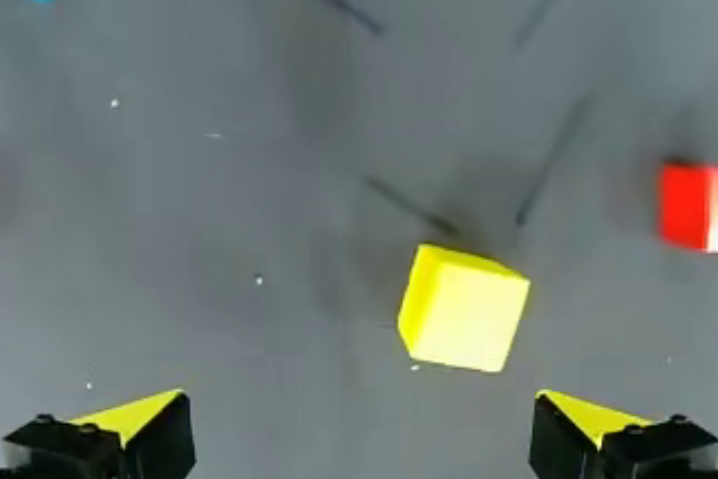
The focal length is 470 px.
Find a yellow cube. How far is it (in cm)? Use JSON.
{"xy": [461, 310], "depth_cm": 13.2}
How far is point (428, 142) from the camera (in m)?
0.156
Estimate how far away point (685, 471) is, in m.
0.061
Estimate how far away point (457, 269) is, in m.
0.131
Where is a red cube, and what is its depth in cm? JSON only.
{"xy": [705, 215], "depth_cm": 14.2}
